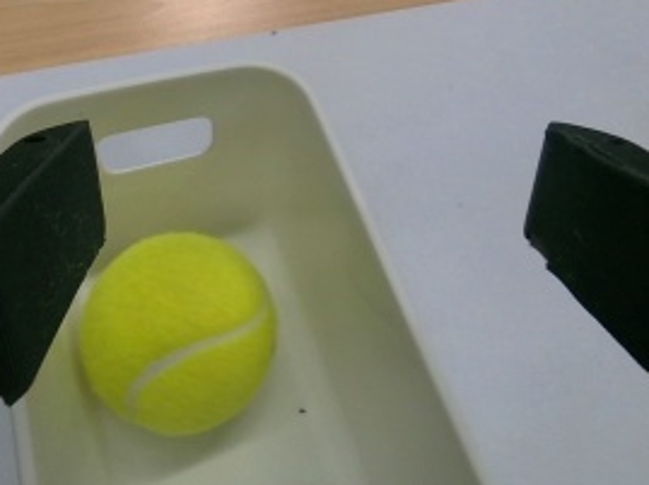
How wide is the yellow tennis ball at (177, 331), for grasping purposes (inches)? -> 2.4 inches.
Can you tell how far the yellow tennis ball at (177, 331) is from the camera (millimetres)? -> 155 millimetres.
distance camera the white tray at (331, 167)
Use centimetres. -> 15.7 centimetres.
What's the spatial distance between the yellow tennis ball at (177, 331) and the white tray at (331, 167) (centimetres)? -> 6.7 centimetres.
